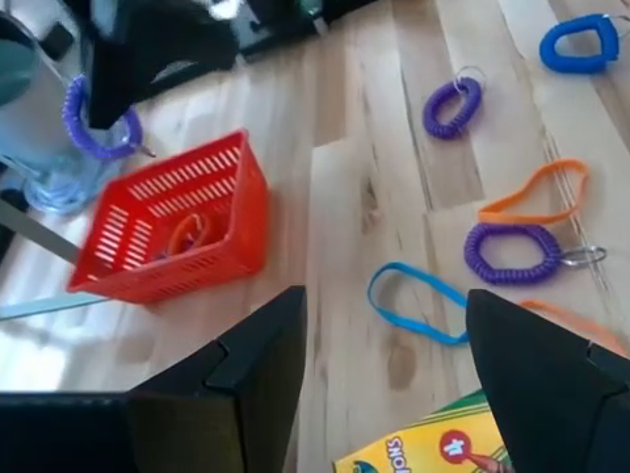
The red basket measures 16.2 cm across.
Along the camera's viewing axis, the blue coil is 31.9 cm out.
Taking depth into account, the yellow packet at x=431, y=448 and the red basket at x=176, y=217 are 30.9 cm apart.
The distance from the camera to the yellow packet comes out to 20.5 cm.
